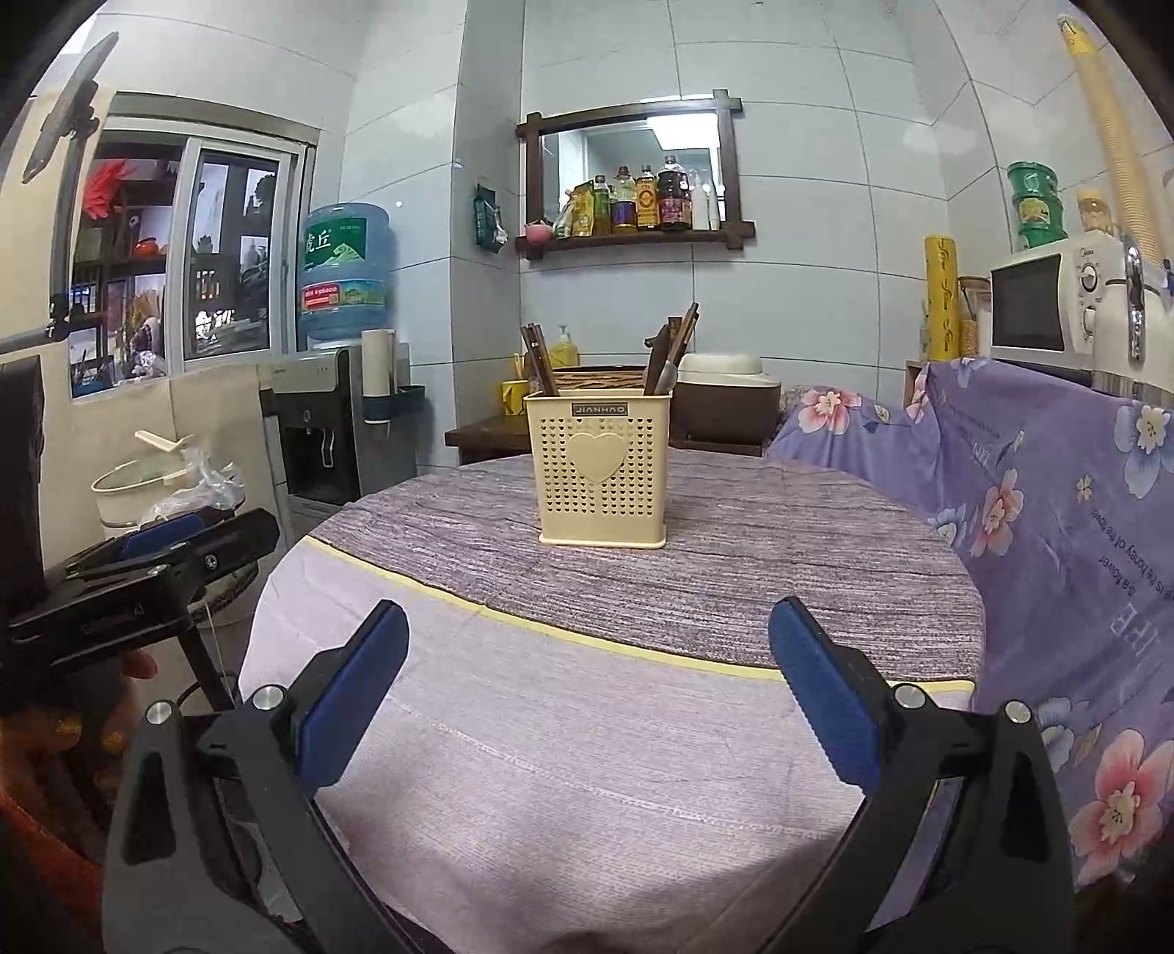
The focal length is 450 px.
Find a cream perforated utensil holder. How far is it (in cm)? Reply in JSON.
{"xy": [596, 445], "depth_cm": 43.3}
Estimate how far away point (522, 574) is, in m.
0.411
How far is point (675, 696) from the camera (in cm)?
24.9
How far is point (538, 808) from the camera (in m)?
0.172
